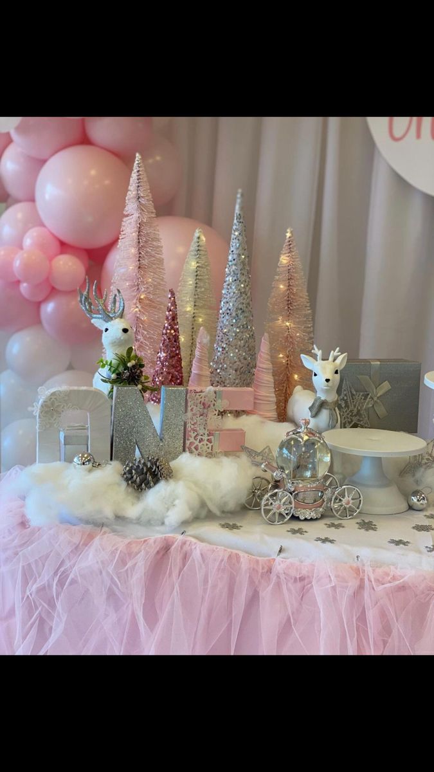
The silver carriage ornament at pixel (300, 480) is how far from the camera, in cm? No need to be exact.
244 centimetres
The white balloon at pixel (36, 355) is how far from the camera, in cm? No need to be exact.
334 centimetres
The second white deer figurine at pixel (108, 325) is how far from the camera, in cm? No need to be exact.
262 centimetres
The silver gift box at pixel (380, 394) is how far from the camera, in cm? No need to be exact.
271 centimetres
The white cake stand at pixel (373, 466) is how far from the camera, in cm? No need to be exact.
254 centimetres
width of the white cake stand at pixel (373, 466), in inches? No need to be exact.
8 inches
